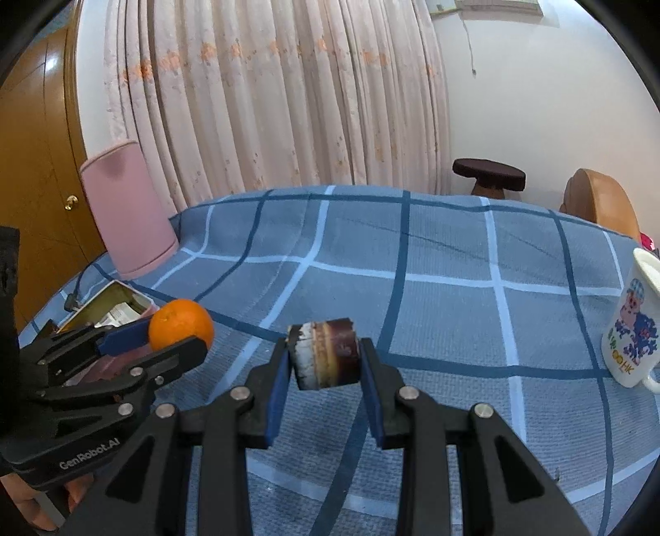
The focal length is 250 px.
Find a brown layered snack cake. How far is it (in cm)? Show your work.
Pixel: (324, 350)
Edge pixels: (319, 322), (330, 386)
Apparent span = sqrt((330 - 319)^2 + (386 - 322)^2) = 65 px
Physical span ≈ 3.1 cm
Depth = focal length * physical span / apparent span = 250 * 3.1 / 65 = 11.9 cm
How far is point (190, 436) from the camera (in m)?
0.061
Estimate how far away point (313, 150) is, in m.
1.221
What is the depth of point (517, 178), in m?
1.286
